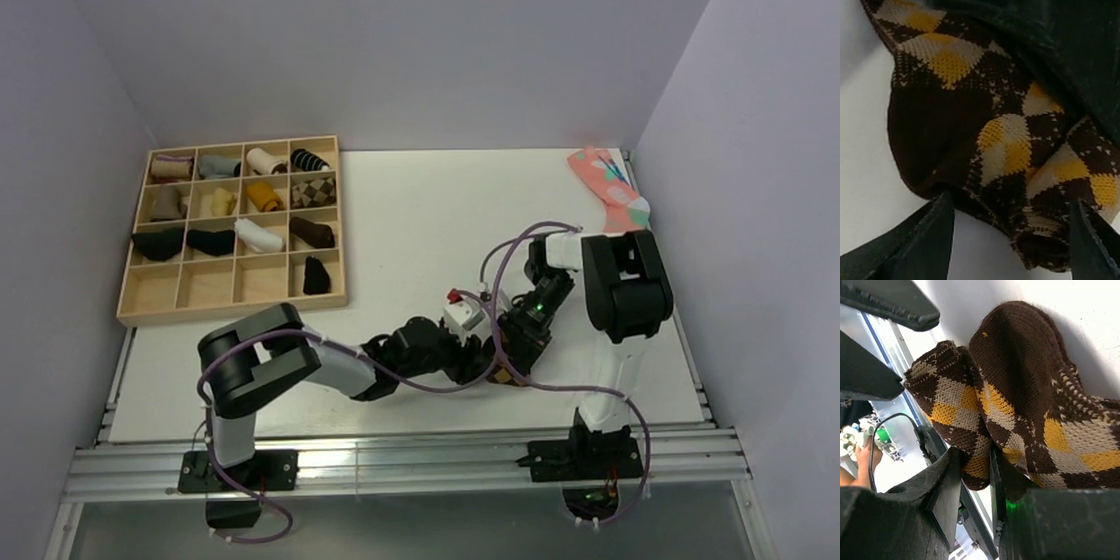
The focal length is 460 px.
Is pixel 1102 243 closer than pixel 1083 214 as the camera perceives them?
Yes

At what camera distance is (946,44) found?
0.606 feet

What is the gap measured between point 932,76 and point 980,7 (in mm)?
65

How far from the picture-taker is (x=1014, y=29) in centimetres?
12.8

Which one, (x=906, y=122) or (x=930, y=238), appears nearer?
(x=930, y=238)

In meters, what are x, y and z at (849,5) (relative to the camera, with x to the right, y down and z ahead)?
(-0.056, -0.059, 0.206)

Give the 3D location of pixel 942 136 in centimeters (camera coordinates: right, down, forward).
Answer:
(-1.4, -0.1, 17.9)

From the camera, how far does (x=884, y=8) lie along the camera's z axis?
199mm

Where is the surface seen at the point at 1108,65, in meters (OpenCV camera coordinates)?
(0.044, -0.025, 0.152)

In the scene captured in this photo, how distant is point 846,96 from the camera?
0.627 feet

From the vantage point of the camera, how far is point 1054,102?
7.66 inches

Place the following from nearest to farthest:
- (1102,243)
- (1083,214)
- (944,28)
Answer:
(1102,243) < (1083,214) < (944,28)

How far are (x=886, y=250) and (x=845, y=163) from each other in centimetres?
9.1

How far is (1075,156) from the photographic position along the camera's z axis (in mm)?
173

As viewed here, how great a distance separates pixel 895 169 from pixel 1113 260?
115 millimetres

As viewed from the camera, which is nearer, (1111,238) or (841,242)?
(1111,238)

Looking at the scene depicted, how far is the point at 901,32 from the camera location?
190 millimetres

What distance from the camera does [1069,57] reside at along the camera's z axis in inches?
5.63

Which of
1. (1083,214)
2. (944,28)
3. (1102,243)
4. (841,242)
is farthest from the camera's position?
(944,28)

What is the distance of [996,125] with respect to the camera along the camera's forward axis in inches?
7.17

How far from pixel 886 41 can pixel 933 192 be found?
68mm

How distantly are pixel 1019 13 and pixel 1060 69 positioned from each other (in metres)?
0.03
